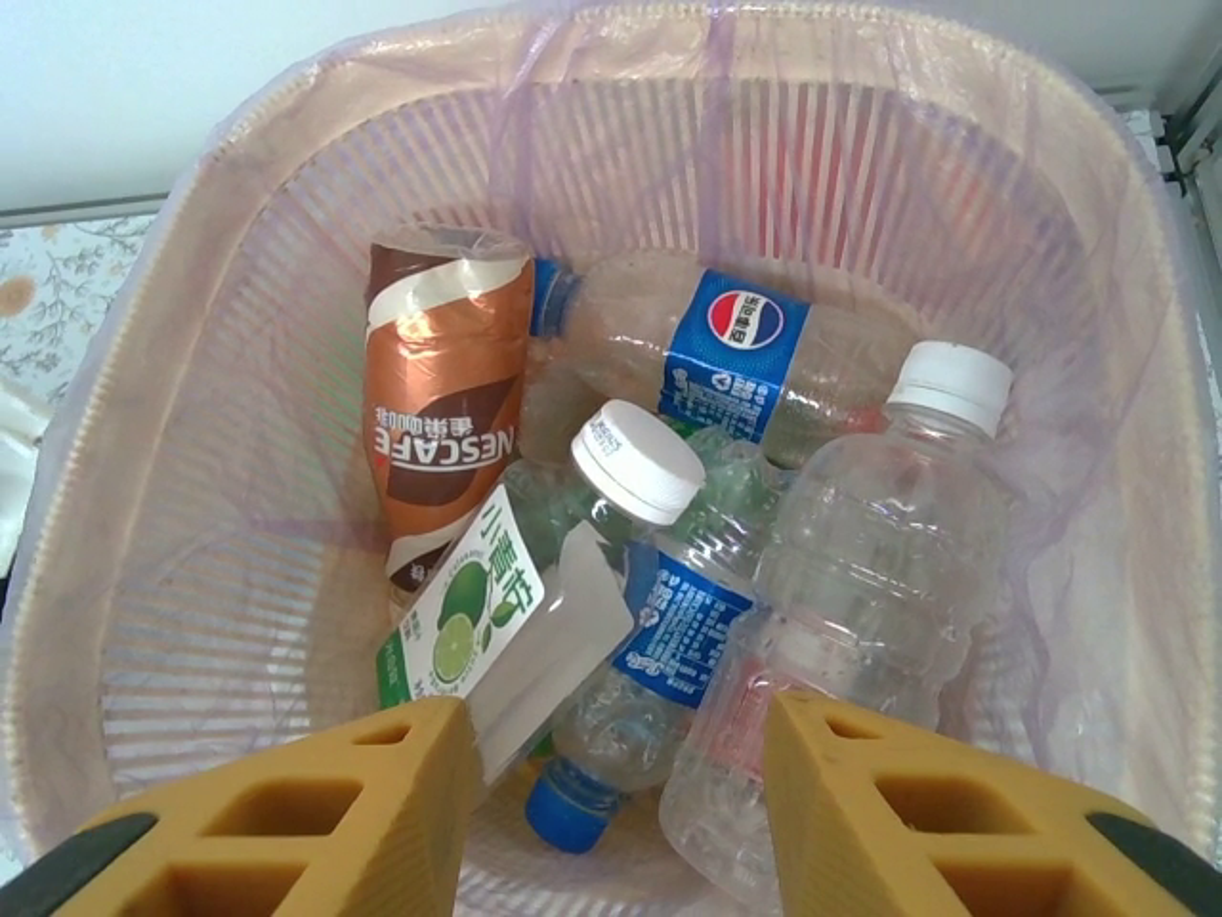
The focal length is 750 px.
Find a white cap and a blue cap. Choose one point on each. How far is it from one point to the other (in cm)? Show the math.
White cap: at (634, 459), depth ~ 22.0 cm
Blue cap: at (569, 820), depth ~ 26.1 cm
Gap across the image ~ 12.8 cm
Depth gap = 26.1 - 22.0 = 4.1 cm
Total distance = sqrt(gap across the image**2 + depth gap**2) = sqrt(12.8**2 + 4.1**2) = 13.4 cm
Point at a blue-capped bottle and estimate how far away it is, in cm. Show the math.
Position in the image: (711, 348)
Edges: (686, 422), (733, 278)
Apparent size = sqrt((733 - 686)**2 + (422 - 278)**2) = 151 px
Physical size ~ 5.7 cm
Distance from the camera = focal length * physical size / apparent size = 750 * 5.7 / 151 = 28.3 cm
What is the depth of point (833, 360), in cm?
26.4
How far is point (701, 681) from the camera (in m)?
0.252
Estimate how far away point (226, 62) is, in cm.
54.6
